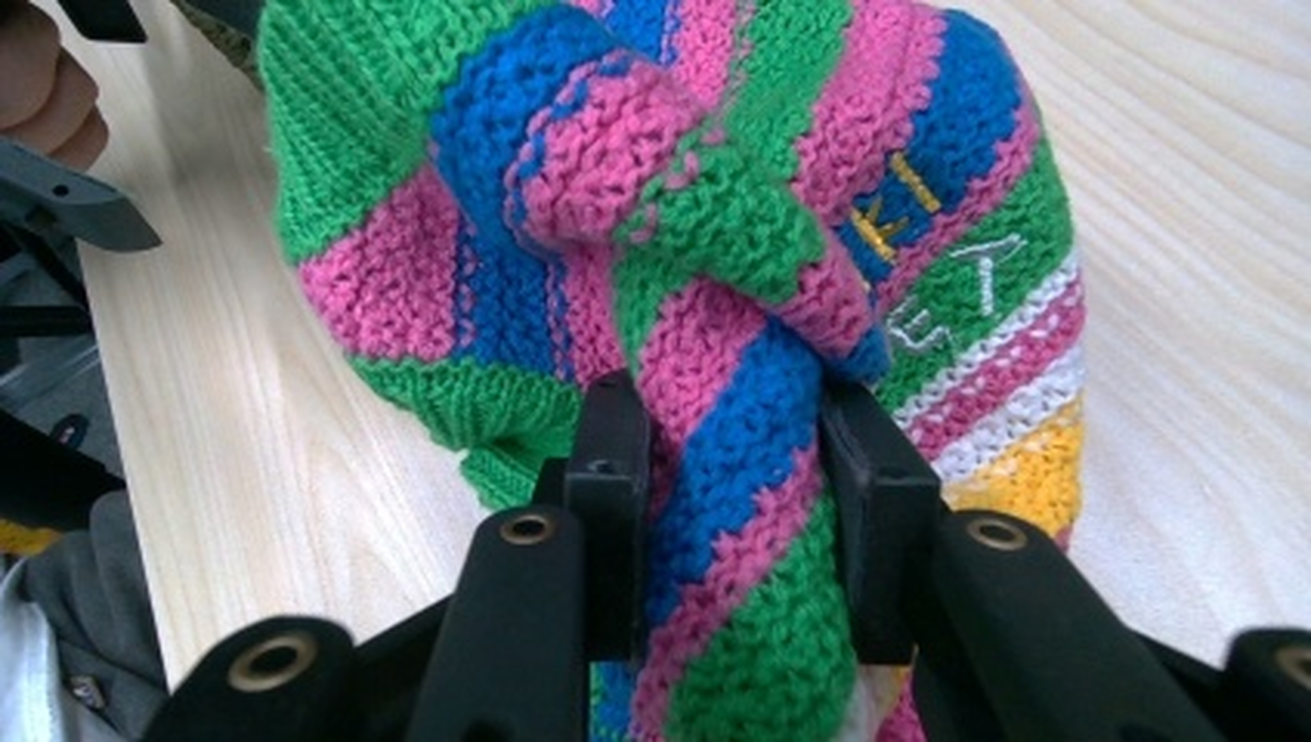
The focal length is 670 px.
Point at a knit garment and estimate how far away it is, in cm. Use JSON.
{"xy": [712, 193], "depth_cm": 6.9}
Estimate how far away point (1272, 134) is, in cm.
18.4
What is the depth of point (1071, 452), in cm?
9.6
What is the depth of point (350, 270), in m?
0.084
